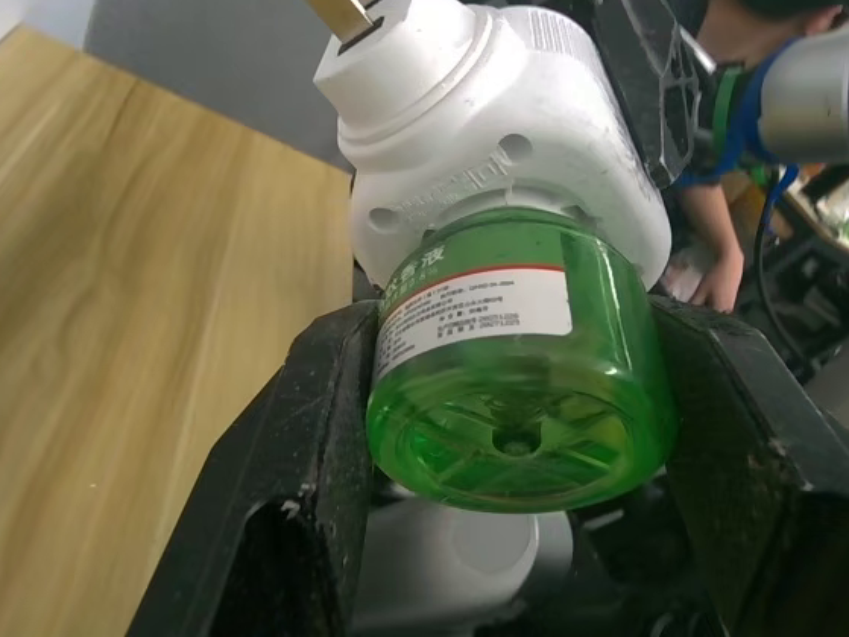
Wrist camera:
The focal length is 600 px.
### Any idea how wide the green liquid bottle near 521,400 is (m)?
For the green liquid bottle near 521,400, the width is 0.038 metres.

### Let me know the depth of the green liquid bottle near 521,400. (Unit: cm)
The range from the camera to the green liquid bottle near 521,400 is 7.3 centimetres.

